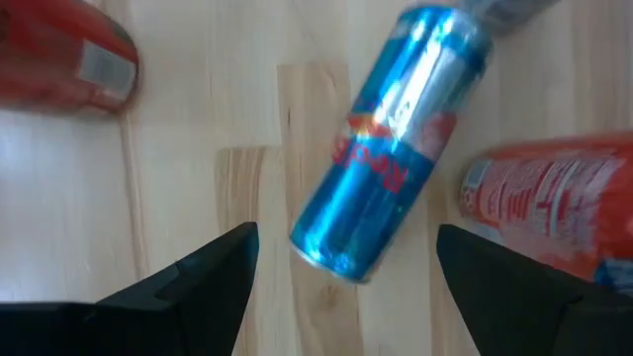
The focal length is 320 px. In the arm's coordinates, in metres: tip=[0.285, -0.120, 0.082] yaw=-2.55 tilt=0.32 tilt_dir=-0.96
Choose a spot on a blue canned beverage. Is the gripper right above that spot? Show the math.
Blue canned beverage: at (392, 137)
Going straight down, the gripper lands at: (342, 221)
Offset right in the picture: about 0.021 m
Offset up in the picture: about 0.037 m
Picture right, in the arm's axes = (cos(yaw), sin(yaw)) = (cos(-2.55), sin(-2.55)) = (-0.830, -0.558)
Picture up, in the arm's axes = (-sin(yaw), cos(yaw)) = (0.558, -0.830)
Move = offset right * picture right + offset up * picture up = 0.021 * (-0.830, -0.558) + 0.037 * (0.558, -0.830) = (0.003, -0.042) m
Goal = tip + move = (0.285, -0.120) + (0.003, -0.042) = (0.288, -0.162) m
Distance to move = sqrt(0.003^2 + (-0.042)^2) = 0.042 m
Lined up (within 0.02 m)? 0.042 >= 0.02, so no
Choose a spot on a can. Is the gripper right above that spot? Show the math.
Can: at (69, 54)
Going straight down, the gripper lands at: (342, 221)
Offset right in the picture: about -0.119 m
Offset up in the picture: about 0.074 m
Picture right, in the arm's axes = (cos(yaw), sin(yaw)) = (cos(-2.55), sin(-2.55)) = (-0.830, -0.558)
Picture up, in the arm's axes = (-sin(yaw), cos(yaw)) = (0.558, -0.830)
Move = offset right * picture right + offset up * picture up = -0.119 * (-0.830, -0.558) + 0.074 * (0.558, -0.830) = (0.140, 0.005) m
Goal = tip + move = (0.285, -0.120) + (0.140, 0.005) = (0.425, -0.115) m
Distance to move = sqrt(0.140^2 + 0.005^2) = 0.140 m
Lined up (within 0.02 m)? 0.140 >= 0.02, so no
